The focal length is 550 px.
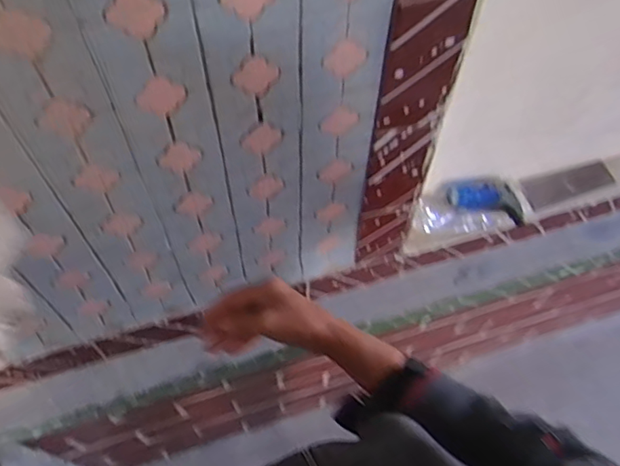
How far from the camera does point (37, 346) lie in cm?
69.5

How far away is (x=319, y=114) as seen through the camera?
51.4 cm

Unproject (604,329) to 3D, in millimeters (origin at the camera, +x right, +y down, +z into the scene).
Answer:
(812, 264, 1502)

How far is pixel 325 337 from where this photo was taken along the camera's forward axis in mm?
520

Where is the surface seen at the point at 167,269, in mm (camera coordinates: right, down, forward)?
(-171, 44, 655)

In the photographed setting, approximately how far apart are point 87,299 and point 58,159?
25.1cm

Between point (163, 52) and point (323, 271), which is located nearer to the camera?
point (163, 52)

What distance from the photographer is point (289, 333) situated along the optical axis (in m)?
0.530

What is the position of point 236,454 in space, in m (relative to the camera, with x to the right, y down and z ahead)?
(-0.192, 0.575, 1.420)

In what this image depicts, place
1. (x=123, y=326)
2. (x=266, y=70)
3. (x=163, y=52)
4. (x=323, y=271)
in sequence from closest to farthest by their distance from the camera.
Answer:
(x=163, y=52) → (x=266, y=70) → (x=123, y=326) → (x=323, y=271)

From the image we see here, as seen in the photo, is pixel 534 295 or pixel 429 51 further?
pixel 534 295

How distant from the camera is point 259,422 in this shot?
1.419 meters

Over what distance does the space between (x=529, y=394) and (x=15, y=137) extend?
153.3 cm

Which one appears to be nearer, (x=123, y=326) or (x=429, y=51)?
(x=429, y=51)

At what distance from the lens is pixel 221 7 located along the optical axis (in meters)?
0.387

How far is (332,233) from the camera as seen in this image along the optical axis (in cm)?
70.9

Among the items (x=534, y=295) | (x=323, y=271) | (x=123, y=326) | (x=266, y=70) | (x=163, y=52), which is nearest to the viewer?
(x=163, y=52)

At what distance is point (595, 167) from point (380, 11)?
59.7 centimetres

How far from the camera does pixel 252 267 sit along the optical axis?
710 millimetres

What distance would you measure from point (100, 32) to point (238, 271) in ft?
1.264

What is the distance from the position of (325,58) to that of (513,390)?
1.397 m

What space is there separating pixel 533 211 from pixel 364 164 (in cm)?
37.4

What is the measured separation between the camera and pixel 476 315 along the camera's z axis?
1.201 m
